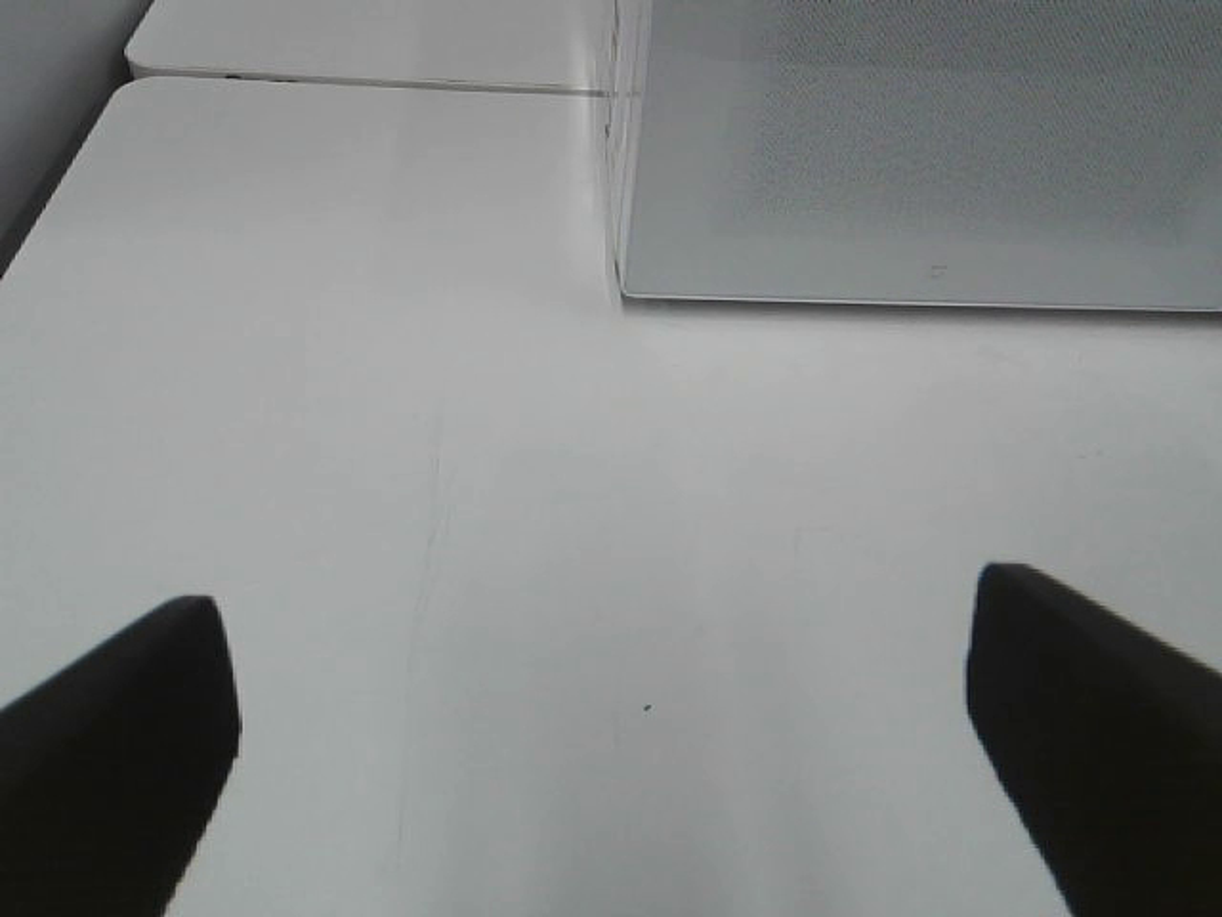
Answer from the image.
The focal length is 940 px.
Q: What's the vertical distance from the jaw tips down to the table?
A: 248 millimetres
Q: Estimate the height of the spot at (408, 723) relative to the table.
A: 0 millimetres
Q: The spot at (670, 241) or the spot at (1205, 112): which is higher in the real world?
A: the spot at (1205, 112)
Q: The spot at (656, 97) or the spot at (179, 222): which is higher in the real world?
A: the spot at (656, 97)
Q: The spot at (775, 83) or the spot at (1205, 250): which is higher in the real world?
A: the spot at (775, 83)
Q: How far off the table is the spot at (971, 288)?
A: 25 millimetres
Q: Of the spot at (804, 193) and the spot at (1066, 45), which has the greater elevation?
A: the spot at (1066, 45)
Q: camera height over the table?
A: 358 millimetres
